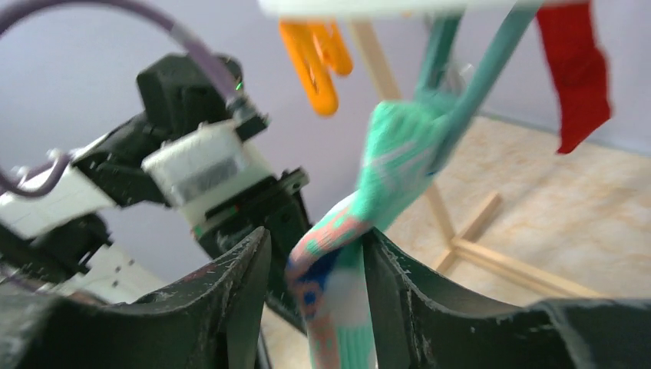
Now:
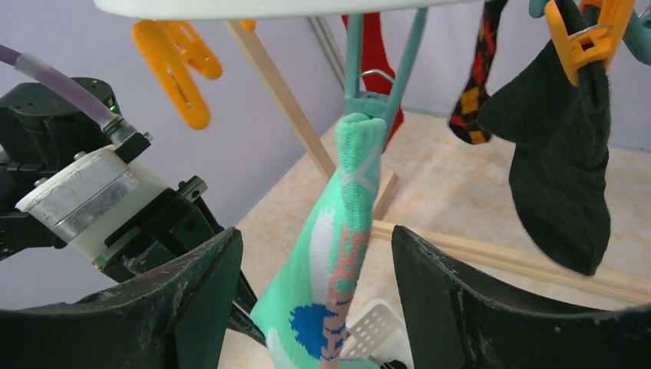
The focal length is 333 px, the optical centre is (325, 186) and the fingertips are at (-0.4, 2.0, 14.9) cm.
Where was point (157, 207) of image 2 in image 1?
[258, 192]
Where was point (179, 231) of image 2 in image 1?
[273, 221]
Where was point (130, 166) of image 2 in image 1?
[245, 146]
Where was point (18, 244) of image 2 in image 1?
[138, 196]
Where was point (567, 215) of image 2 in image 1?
out of view
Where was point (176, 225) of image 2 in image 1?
[272, 214]
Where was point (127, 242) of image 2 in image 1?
[224, 219]
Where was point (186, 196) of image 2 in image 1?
[287, 186]
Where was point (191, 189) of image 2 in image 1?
[293, 180]
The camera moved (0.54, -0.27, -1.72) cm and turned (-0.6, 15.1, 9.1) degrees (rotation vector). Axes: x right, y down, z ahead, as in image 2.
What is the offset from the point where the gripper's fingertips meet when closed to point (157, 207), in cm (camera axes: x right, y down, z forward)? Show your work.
Same point in image 1: (258, 192)
Lens distortion: small
Corrected for the turn = (258, 192) rotated by (0.6, -15.1, -9.1) degrees = (161, 208)
Parallax in x = 161 − 157 = 4 px, too small to triangulate
Depth ≈ 20.6 cm
Right of the camera = (x − centre x) × depth ÷ focal length = (157 − 325) × 20.6 ÷ 333 = -10.4 cm
Down from the camera = (y − centre y) × depth ÷ focal length = (207 − 186) × 20.6 ÷ 333 = 1.3 cm
From the fingertips = (right, down, depth) − fingertips = (-10.4, 1.3, 20.6) − (-0.4, 2.0, 14.9) = (-10.0, -0.7, 5.7) cm
Between the fingers? no
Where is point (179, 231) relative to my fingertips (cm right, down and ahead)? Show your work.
Same point in image 1: (273, 221)
Lens distortion: small
Corrected for the turn = (273, 221) rotated by (0.6, -15.1, -9.1) degrees = (184, 236)
Parallax in x = 184 − 179 = 5 px, too small to triangulate
Depth ≈ 20.4 cm
Right of the camera = (x − centre x) × depth ÷ focal length = (179 − 325) × 20.4 ÷ 333 = -8.9 cm
Down from the camera = (y − centre y) × depth ÷ focal length = (231 − 186) × 20.4 ÷ 333 = 2.8 cm
From the fingertips = (right, down, depth) − fingertips = (-8.9, 2.8, 20.4) − (-0.4, 2.0, 14.9) = (-8.5, 0.8, 5.5) cm
Between the fingers? no
